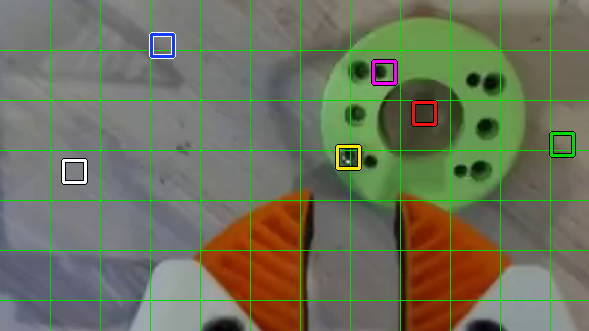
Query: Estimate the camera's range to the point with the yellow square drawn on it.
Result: 25.3cm.
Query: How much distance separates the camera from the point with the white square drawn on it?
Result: 29.1cm.
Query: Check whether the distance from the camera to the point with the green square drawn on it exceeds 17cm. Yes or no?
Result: Yes.
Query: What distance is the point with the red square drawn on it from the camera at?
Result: 25.2cm.
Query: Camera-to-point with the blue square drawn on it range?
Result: 27.3cm.
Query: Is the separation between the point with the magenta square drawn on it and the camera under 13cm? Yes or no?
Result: No.
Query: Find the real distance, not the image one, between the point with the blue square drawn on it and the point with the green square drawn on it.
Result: 19.5cm.
